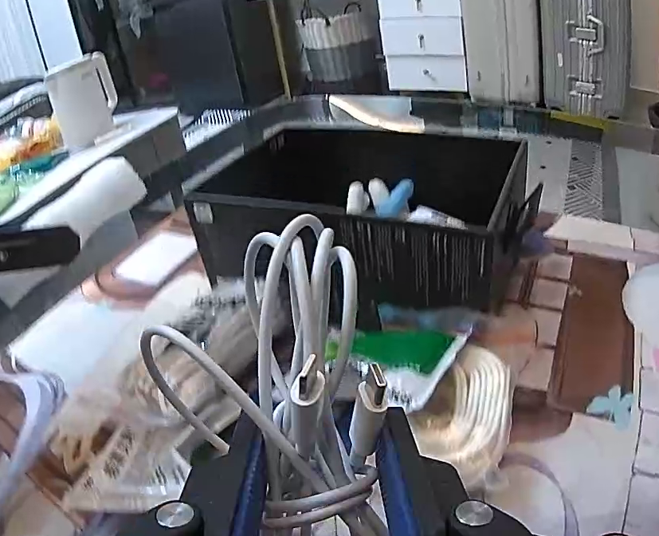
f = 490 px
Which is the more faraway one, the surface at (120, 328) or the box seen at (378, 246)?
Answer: The surface at (120, 328).
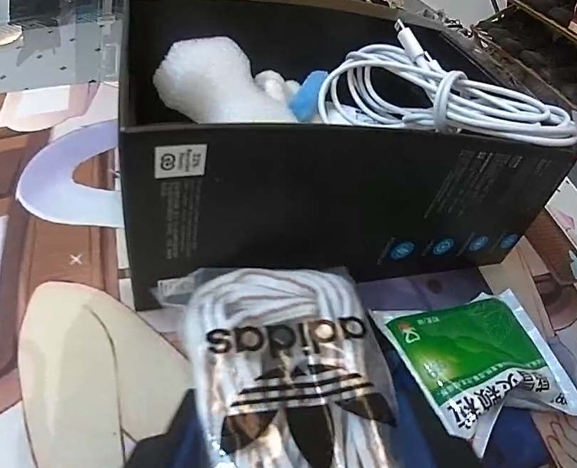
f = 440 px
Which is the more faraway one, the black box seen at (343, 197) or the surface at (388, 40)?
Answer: The surface at (388, 40).
